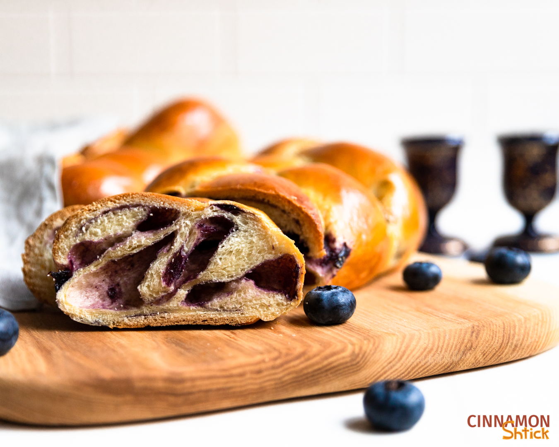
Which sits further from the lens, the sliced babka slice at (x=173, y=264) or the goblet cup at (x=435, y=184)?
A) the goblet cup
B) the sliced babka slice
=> A) the goblet cup
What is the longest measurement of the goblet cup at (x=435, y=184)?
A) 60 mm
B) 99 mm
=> A) 60 mm
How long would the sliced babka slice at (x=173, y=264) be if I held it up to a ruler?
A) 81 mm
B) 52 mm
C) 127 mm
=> A) 81 mm
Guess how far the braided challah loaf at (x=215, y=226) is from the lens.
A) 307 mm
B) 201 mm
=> A) 307 mm
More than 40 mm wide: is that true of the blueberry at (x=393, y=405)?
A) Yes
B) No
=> B) No
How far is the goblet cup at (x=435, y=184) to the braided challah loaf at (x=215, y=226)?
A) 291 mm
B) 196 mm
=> B) 196 mm
